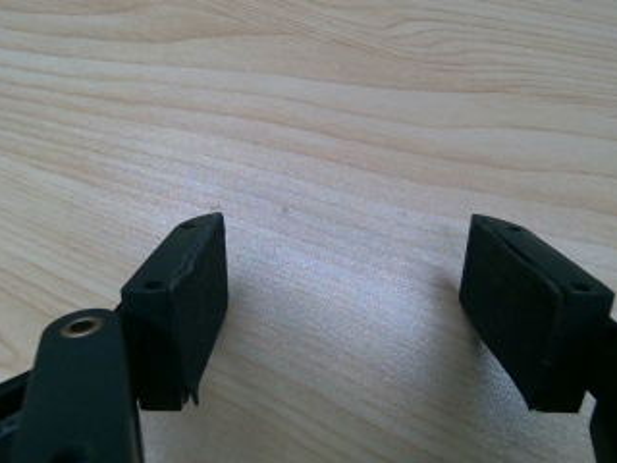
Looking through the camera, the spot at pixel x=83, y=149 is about 0.129 meters away.
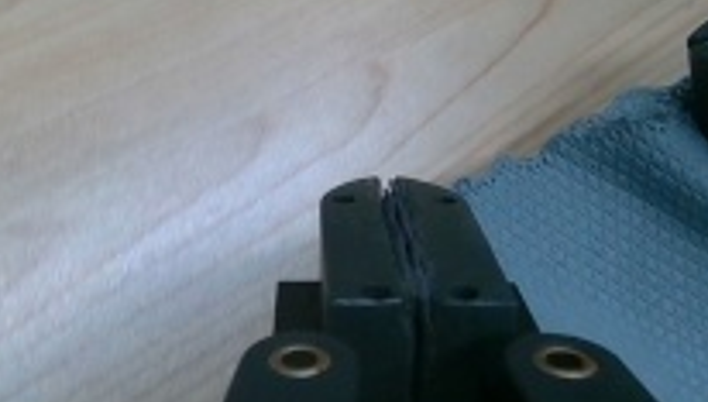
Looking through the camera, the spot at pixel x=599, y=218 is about 0.139 meters away.
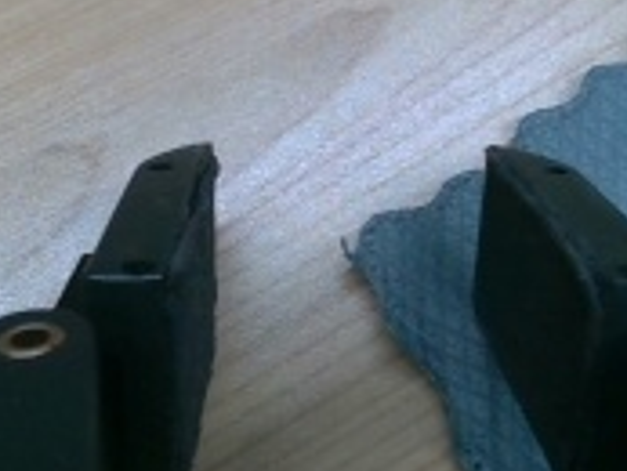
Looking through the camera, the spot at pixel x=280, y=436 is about 0.105 meters away.
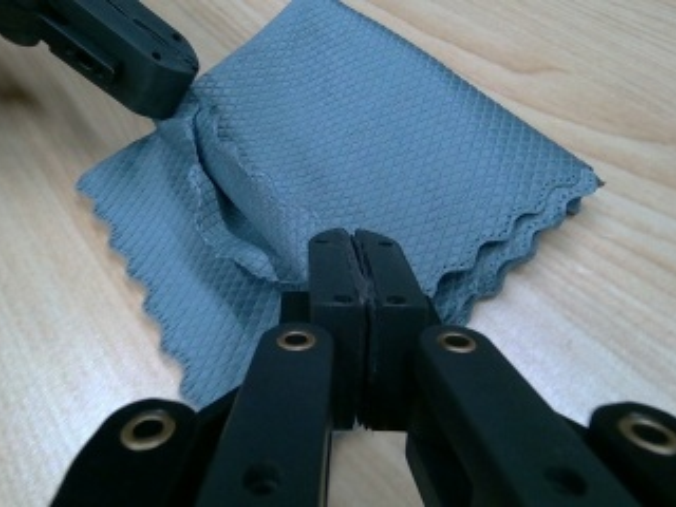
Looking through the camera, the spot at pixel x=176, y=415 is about 0.059 meters away.
